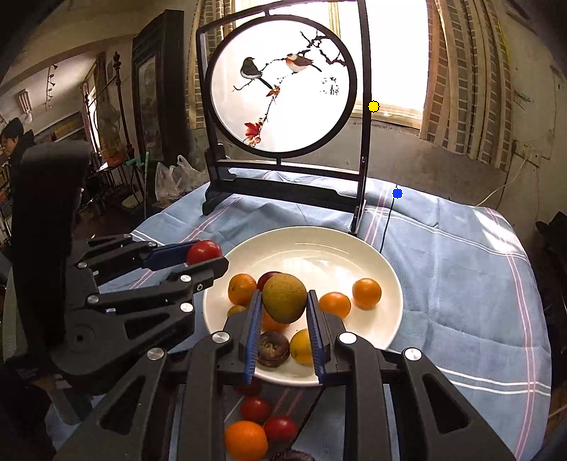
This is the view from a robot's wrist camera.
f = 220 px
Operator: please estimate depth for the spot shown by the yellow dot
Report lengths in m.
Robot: 0.818 meters
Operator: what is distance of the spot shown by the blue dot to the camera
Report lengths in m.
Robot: 0.507 meters
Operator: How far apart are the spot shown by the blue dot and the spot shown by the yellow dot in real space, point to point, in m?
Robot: 0.610 meters
